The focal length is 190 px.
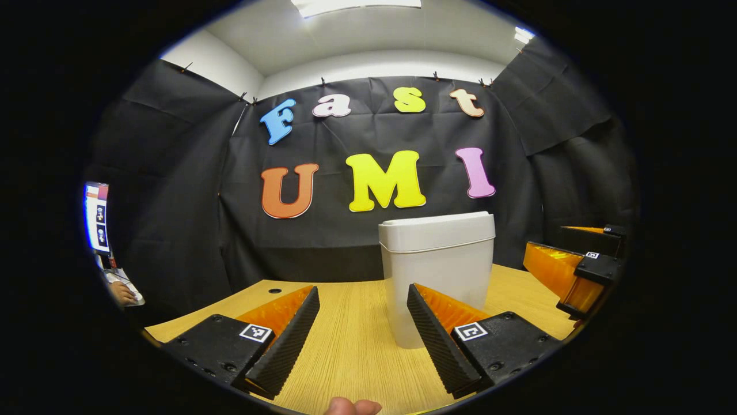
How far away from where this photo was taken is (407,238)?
24.0 cm

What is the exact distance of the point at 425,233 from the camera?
23.6 cm

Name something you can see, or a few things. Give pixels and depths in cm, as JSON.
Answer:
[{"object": "wooden desk", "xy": [350, 340], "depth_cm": 30.7}, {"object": "white garbage bin", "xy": [437, 271], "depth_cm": 23.6}]

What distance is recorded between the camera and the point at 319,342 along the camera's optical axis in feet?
0.962

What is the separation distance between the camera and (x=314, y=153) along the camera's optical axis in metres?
0.838

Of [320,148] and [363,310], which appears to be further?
[320,148]

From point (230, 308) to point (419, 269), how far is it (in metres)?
0.560

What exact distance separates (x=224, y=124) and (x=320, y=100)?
596 millimetres

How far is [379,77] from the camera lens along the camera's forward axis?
33.64 inches

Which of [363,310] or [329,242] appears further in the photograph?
[329,242]

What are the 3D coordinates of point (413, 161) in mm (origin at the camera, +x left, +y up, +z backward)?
(-214, 268, -805)

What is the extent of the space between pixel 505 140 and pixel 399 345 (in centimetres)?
114.2

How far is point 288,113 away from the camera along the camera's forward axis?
85.2 cm

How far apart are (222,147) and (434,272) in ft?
3.699

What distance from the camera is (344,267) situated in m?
0.740

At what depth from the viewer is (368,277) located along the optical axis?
0.738 m

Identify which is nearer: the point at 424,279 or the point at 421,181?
the point at 424,279

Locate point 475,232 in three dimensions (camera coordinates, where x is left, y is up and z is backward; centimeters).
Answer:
(-16.2, -3.5, -23.9)
